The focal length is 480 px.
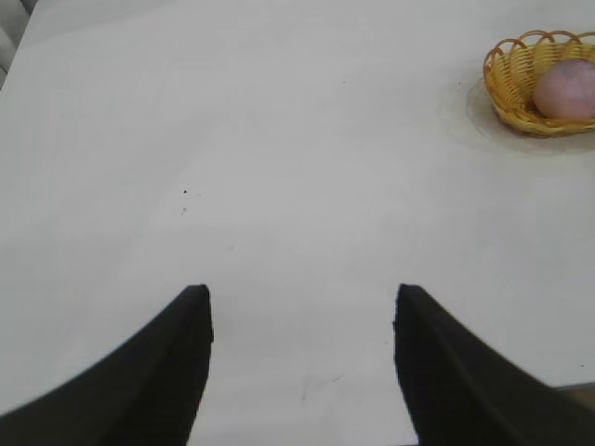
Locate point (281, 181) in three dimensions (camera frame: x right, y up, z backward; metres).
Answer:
(-0.020, 0.027, -0.436)

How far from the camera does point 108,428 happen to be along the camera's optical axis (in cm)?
6.3

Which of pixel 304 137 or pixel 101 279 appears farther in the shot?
pixel 304 137

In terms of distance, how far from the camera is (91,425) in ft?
0.208

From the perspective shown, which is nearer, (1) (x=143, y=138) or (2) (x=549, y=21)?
(1) (x=143, y=138)

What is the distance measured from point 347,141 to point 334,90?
0.242 ft

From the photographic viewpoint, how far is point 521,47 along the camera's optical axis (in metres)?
0.493

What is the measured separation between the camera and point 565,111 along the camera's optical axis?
1.424 feet

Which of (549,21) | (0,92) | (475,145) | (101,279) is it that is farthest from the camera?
(549,21)

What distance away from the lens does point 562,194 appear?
0.423 meters

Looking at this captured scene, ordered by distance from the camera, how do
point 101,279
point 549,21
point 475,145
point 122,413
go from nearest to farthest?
point 122,413 → point 101,279 → point 475,145 → point 549,21

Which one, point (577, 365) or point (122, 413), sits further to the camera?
point (577, 365)

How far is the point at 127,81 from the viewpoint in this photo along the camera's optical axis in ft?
1.697

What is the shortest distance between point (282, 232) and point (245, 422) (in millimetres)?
149

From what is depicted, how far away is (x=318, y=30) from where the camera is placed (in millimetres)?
564

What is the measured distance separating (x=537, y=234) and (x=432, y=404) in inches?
13.64

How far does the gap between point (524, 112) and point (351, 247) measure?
7.77 inches

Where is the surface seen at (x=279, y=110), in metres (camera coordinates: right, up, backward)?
(-0.024, 0.103, -0.489)

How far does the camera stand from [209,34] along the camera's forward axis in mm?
562

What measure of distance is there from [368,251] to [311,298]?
63 mm

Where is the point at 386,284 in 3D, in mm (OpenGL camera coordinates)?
(65, -58, -376)

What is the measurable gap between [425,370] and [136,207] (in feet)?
1.198

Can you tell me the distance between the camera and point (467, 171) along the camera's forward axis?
44.0cm
